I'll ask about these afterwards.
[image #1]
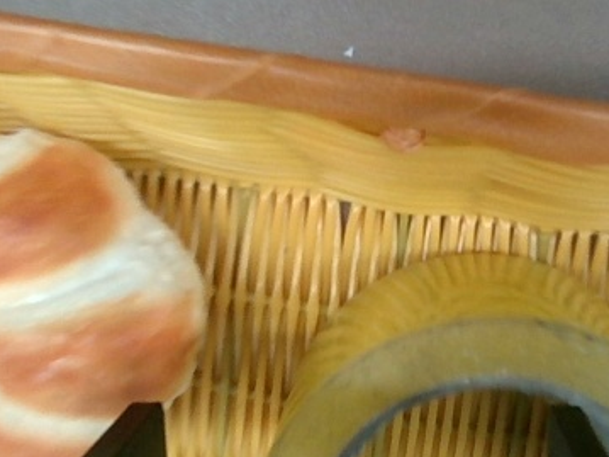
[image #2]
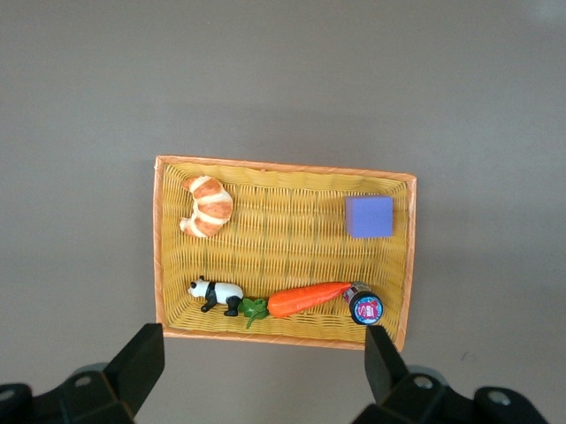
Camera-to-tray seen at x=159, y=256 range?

53.1 cm

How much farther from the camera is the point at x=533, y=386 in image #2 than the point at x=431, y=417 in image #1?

41.9 cm

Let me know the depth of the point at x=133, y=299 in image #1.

16.5 cm

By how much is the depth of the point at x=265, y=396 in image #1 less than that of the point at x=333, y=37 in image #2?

34.4 cm

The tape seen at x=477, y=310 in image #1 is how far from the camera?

14.9 cm

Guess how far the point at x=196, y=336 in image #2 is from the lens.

54.0 cm

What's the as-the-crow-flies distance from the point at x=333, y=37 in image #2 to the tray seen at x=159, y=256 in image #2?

44.9 cm

